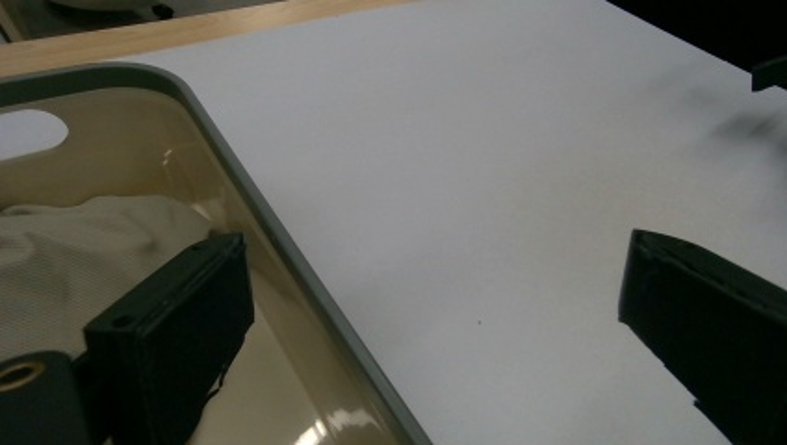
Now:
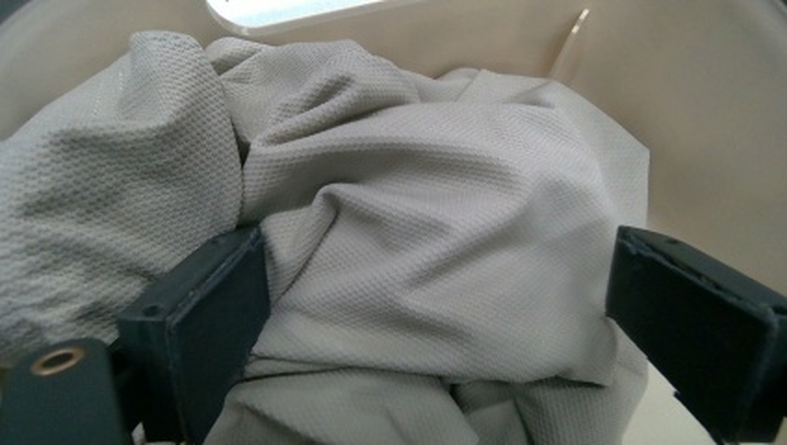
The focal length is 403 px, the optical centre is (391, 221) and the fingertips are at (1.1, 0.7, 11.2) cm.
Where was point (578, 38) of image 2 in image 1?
[172, 167]
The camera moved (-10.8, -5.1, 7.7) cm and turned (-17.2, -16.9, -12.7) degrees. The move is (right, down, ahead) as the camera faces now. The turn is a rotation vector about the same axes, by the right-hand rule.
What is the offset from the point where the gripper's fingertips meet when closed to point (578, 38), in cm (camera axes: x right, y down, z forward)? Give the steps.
Match in image 1: (172, 167)
Lens distortion: small
With the camera's turn undone = (172, 167) rotated by (17.2, 16.9, 12.7) degrees = (324, 12)
Disparity in x = 324 − 578 = -254 px
Pixels from centre = 324 − 391 = -67 px
Depth = (focal length × move right − pixels from centre × move ahead) / disparity = (403 × (-10.8) − (-67) × 7.7) / (-254) = (-4352.4 − (-515.9)) / (-254) = -3836.5 / (-254) = 15.1 cm
Right of the camera ≈ 7.1 cm
Down from the camera ≈ -7.0 cm
From the fingertips = (right, down, depth) − fingertips = (7.1, -7.0, 15.1) − (1.1, 0.7, 11.2) = (6.0, -7.7, 3.9) cm
Is that point where the fingertips would close? no
